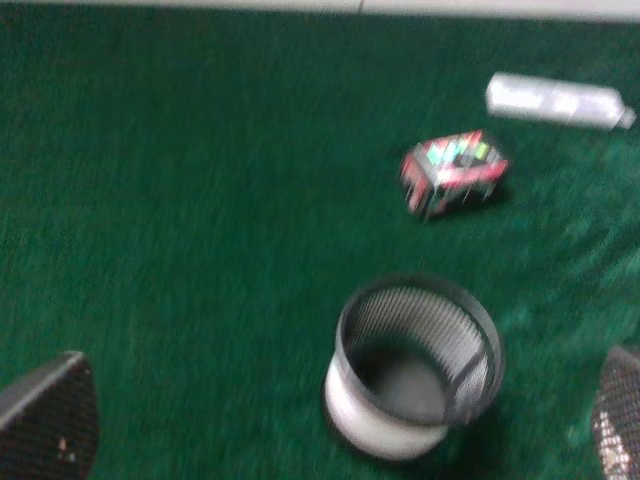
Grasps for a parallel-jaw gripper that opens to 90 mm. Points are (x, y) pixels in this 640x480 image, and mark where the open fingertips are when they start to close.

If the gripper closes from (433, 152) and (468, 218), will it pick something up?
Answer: Yes

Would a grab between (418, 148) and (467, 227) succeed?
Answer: Yes

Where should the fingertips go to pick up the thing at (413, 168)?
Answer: [[392, 177], [501, 193]]

